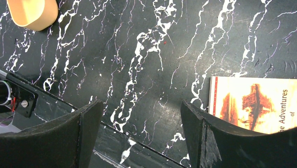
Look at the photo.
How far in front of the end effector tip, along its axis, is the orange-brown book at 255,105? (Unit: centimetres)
4.7cm.

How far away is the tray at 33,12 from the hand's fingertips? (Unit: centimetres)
42.4cm.

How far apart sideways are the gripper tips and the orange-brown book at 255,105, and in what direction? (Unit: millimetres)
Right: 181mm.

